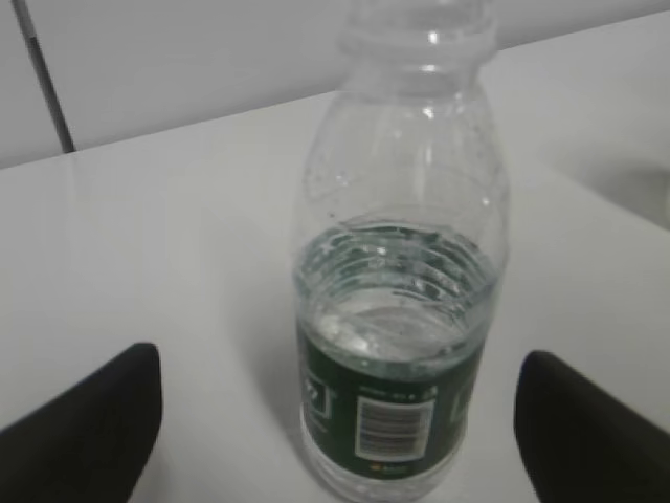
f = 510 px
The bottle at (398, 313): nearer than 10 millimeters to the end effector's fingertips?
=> no
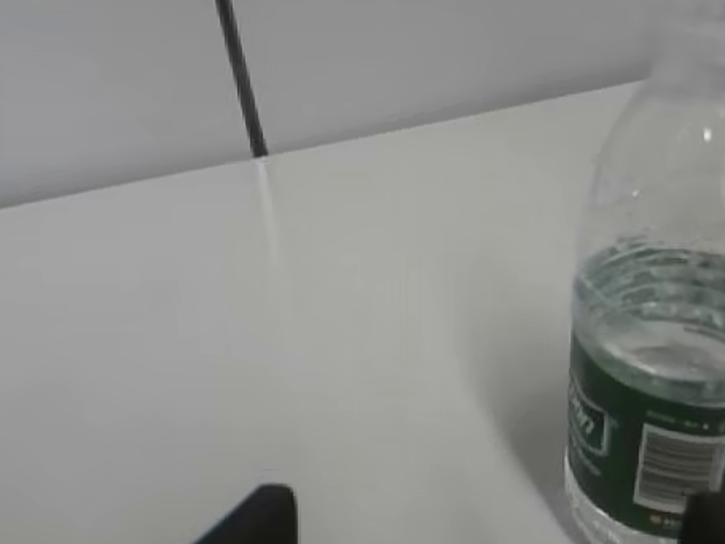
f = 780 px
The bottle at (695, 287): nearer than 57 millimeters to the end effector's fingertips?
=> no
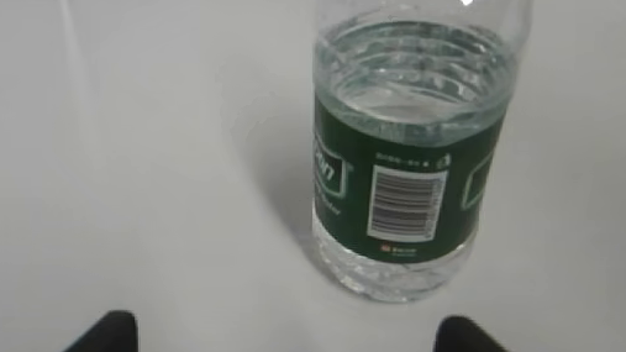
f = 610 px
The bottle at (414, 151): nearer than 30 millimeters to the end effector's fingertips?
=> no
